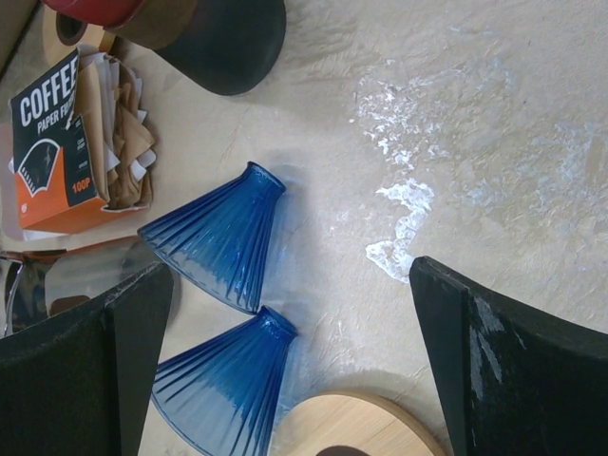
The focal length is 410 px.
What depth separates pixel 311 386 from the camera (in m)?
0.277

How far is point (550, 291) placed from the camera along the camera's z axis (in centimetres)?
20.8

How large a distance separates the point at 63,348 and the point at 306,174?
0.723 feet

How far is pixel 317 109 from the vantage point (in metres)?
0.282

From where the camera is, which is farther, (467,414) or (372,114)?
(372,114)

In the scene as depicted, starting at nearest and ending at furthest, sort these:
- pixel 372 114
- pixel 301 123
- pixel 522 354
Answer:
pixel 522 354
pixel 372 114
pixel 301 123

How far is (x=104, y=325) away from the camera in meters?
0.096

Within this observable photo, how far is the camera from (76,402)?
8.3 cm

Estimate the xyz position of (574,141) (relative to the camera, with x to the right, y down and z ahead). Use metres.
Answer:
(0.132, -0.043, 0.206)

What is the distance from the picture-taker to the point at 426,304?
12.8cm

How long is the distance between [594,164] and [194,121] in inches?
10.92

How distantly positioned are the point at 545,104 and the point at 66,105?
0.352m

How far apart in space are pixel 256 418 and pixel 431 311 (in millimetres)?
178

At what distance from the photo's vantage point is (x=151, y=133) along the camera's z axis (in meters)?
0.371

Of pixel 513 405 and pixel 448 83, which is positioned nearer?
pixel 513 405

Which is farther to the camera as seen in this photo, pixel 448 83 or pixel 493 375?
pixel 448 83

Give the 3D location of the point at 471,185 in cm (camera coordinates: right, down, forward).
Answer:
(9.2, -2.3, 22.9)

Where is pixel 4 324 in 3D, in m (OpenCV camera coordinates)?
(-0.198, 0.064, 0.261)

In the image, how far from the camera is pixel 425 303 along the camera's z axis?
0.128 metres

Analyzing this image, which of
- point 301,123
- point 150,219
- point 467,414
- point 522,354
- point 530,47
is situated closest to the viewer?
point 522,354

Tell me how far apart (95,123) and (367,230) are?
0.238 m

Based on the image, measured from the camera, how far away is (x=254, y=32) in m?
0.273

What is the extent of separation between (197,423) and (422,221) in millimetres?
181
